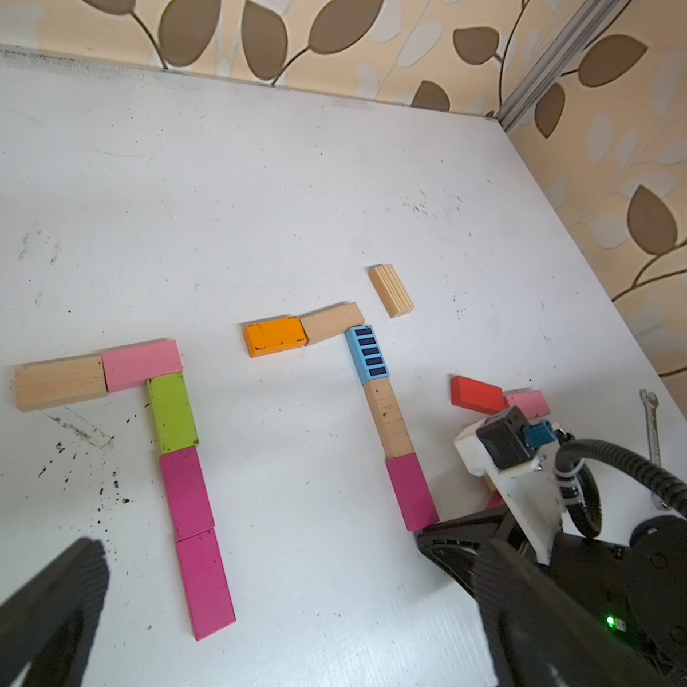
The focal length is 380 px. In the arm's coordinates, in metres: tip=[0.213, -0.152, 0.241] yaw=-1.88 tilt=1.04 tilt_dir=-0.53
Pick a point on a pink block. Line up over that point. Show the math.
Pink block: pixel (197, 549)
Going straight down, the gripper lands at: (188, 573)
Error right in the image ≈ 0.005 m
Error up in the image ≈ 0.014 m
Image right, in the arm's axes = (cos(yaw), sin(yaw)) = (cos(-1.88), sin(-1.88)) = (-0.304, -0.953)
Image up, in the arm's axes = (-sin(yaw), cos(yaw)) = (0.953, -0.304)
Move = error right × image right + error up × image up = 0.005 × (-0.304, -0.953) + 0.014 × (0.953, -0.304) = (0.012, -0.009) m
Goal = tip + move = (0.213, -0.152) + (0.012, -0.009) = (0.225, -0.161) m
Length of the move = √(0.012² + (-0.009)²) = 0.015 m
Lined up to begin with (within 0.02 m)? 0.015 < 0.02, so yes
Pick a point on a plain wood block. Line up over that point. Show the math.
Plain wood block: pixel (56, 382)
Going straight down, the gripper lands at: (188, 573)
Error right in the image ≈ -0.116 m
Error up in the image ≈ 0.118 m
Image right, in the arm's axes = (cos(yaw), sin(yaw)) = (cos(-1.88), sin(-1.88)) = (-0.304, -0.953)
Image up, in the arm's axes = (-sin(yaw), cos(yaw)) = (0.953, -0.304)
Move = error right × image right + error up × image up = -0.116 × (-0.304, -0.953) + 0.118 × (0.953, -0.304) = (0.148, 0.075) m
Goal = tip + move = (0.213, -0.152) + (0.148, 0.075) = (0.361, -0.077) m
Length of the move = √(0.148² + 0.075²) = 0.166 m
Lined up to begin with (within 0.02 m)? 0.166 ≥ 0.02, so no
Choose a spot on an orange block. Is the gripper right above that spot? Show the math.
Orange block: pixel (269, 337)
Going straight down, the gripper lands at: (188, 573)
Error right in the image ≈ 0.051 m
Error up in the image ≈ 0.186 m
Image right, in the arm's axes = (cos(yaw), sin(yaw)) = (cos(-1.88), sin(-1.88)) = (-0.304, -0.953)
Image up, in the arm's axes = (-sin(yaw), cos(yaw)) = (0.953, -0.304)
Move = error right × image right + error up × image up = 0.051 × (-0.304, -0.953) + 0.186 × (0.953, -0.304) = (0.162, -0.105) m
Goal = tip + move = (0.213, -0.152) + (0.162, -0.105) = (0.375, -0.257) m
Length of the move = √(0.162² + (-0.105)²) = 0.193 m
Lined up (within 0.02 m)? 0.193 ≥ 0.02, so no
